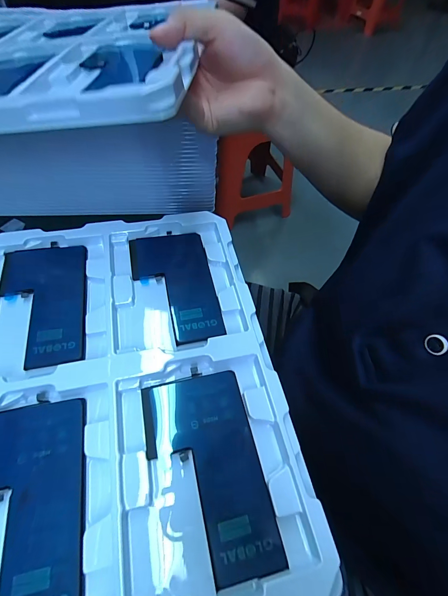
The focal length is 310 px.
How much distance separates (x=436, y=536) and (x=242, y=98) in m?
0.326

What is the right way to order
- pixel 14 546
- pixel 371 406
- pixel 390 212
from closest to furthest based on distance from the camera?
pixel 14 546
pixel 371 406
pixel 390 212

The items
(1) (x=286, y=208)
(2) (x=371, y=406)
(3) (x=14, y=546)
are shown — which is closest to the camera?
(3) (x=14, y=546)

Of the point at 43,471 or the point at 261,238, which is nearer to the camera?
the point at 43,471

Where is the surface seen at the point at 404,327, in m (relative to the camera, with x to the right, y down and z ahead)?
(0.116, 0.019, 0.201)

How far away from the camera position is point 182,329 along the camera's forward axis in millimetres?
232

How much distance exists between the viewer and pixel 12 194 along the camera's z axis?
382 millimetres

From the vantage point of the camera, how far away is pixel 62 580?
0.153 m

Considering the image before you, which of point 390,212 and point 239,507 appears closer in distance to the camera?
point 239,507

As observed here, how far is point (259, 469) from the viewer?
0.614ft

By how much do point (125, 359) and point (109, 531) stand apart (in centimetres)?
9.4

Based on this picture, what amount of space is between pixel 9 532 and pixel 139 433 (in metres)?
0.078

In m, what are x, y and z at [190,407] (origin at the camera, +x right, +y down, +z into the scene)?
(-0.022, 0.072, 0.203)

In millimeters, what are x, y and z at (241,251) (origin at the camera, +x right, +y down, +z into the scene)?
(81, -218, 1436)

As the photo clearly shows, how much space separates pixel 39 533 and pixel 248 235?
1339mm

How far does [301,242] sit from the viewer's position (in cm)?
143.7

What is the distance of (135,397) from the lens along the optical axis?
20.6 cm

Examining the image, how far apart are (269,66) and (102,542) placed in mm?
348

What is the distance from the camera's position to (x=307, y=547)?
0.546 feet

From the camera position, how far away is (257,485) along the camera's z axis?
182 millimetres

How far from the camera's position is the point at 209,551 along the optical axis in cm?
16.5

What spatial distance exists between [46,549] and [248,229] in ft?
4.411

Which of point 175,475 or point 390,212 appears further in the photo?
point 390,212
